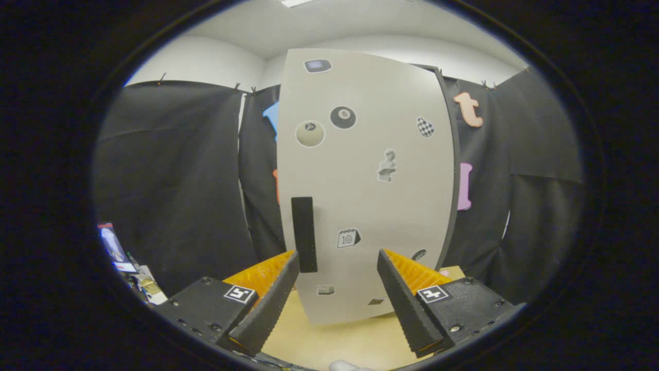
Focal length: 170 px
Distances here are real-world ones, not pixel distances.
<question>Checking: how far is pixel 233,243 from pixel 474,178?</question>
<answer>63.9 inches</answer>
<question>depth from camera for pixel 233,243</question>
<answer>35.8 inches</answer>
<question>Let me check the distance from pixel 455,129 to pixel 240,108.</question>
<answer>49.2 inches</answer>
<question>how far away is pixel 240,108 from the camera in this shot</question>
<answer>35.9 inches</answer>
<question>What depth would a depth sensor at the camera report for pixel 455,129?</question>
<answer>11.5 inches</answer>
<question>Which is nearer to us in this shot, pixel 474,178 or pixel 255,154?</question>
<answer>pixel 474,178</answer>
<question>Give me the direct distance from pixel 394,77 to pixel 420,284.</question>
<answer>16.0 inches</answer>
